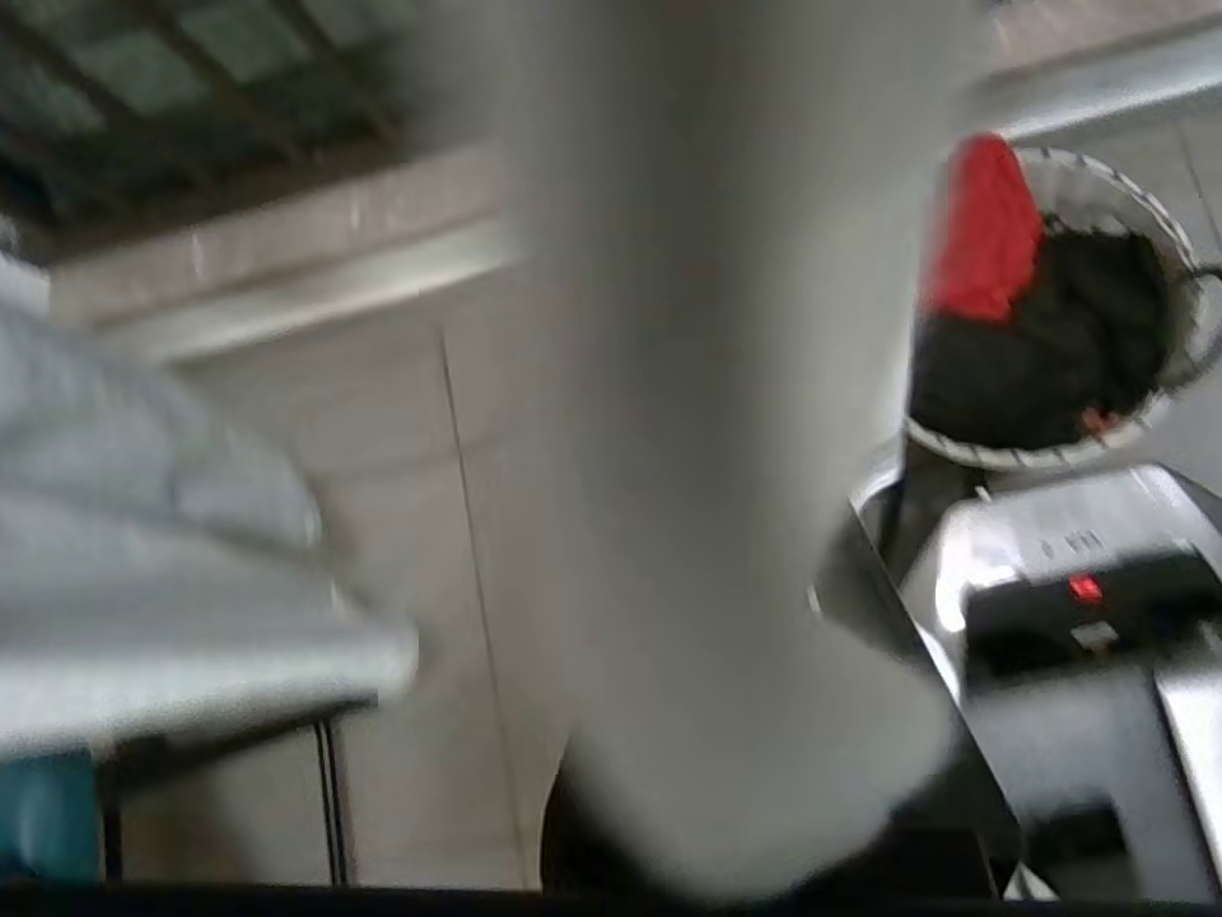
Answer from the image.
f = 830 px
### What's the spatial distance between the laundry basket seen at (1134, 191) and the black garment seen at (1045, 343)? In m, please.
Somewhere around 0.183 m.

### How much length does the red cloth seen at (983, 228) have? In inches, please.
Somewhere around 7.3 in.

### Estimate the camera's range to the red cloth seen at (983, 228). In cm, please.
86.9 cm from the camera.

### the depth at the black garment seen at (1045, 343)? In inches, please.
The black garment seen at (1045, 343) sits about 34.9 in away.

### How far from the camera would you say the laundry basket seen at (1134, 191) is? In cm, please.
About 87.0 cm from the camera.

